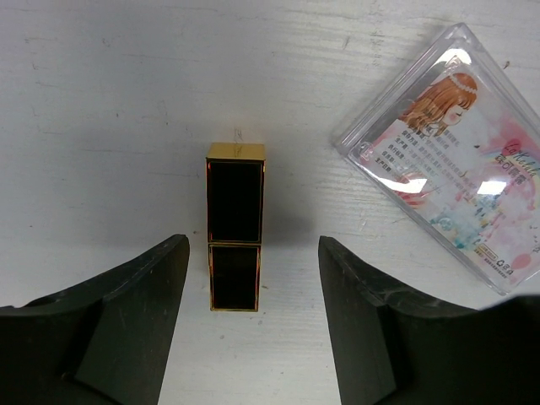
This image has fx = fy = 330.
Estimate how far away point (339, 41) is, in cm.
12.8
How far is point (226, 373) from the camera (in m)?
0.20
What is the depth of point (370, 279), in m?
0.09
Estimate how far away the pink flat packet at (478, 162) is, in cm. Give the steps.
Physical size ≈ 6.8 cm
Edges: (414, 221), (534, 112)
Size in the image = sqrt((534 - 414)^2 + (221 - 112)^2) = 162 px
Depth = focal length * physical size / size in the image = 330 * 6.8 / 162 = 13.9 cm
